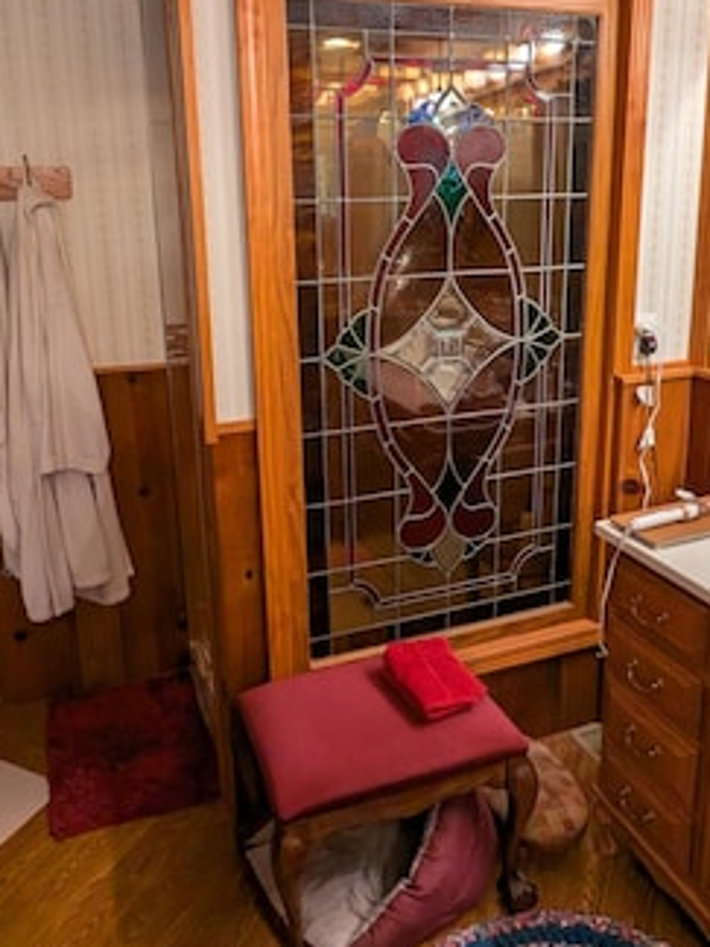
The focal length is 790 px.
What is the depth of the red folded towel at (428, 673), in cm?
178.8
